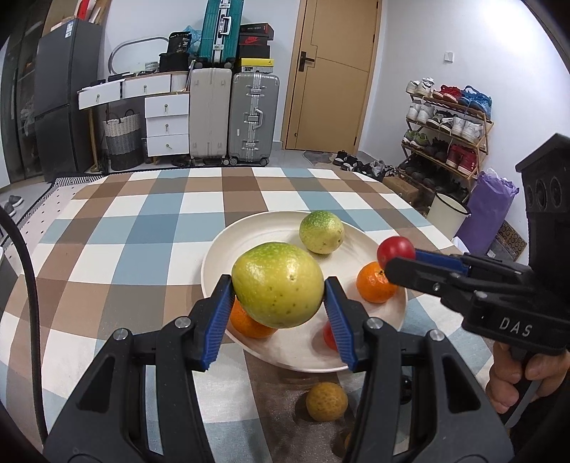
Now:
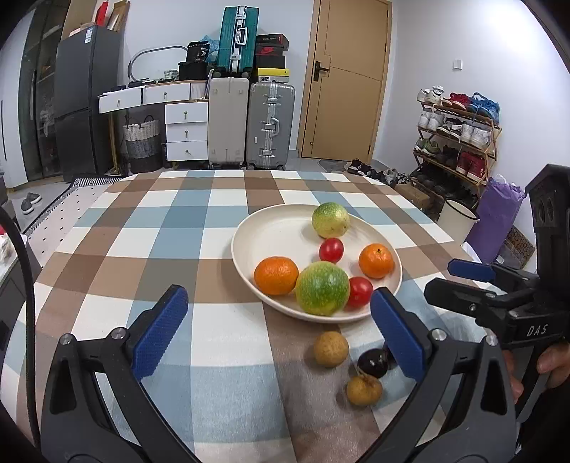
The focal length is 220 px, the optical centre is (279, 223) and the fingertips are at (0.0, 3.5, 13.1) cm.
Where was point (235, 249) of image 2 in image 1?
[206, 272]
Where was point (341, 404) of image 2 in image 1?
[339, 453]
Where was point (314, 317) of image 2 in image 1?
[306, 368]
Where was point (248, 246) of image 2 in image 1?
[222, 267]
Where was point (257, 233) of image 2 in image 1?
[234, 250]
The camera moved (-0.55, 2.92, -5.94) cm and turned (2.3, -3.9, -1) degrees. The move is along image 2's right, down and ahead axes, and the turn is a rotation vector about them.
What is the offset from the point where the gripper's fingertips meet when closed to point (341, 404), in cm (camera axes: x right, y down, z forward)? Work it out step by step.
In image 1: (339, 453)
Lens distortion: too large to triangulate
Depth ≈ 14.6 cm
Right of the camera ≈ 5.9 cm
Down from the camera ≈ 16.9 cm
Offset = (right, down, depth) - fingertips = (5.9, 16.9, 14.6) - (0.0, 3.5, 13.1) = (5.9, 13.4, 1.5) cm
Would the fingertips close on that exact spot? no
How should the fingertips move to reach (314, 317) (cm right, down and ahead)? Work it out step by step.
In image 1: (306, 368)
Lens distortion: too large to triangulate
Depth ≈ 20.0 cm
Right of the camera ≈ 3.4 cm
Down from the camera ≈ 9.3 cm
Offset = (right, down, depth) - fingertips = (3.4, 9.3, 20.0) - (0.0, 3.5, 13.1) = (3.4, 5.8, 6.9) cm
Would the fingertips close on that exact spot? no
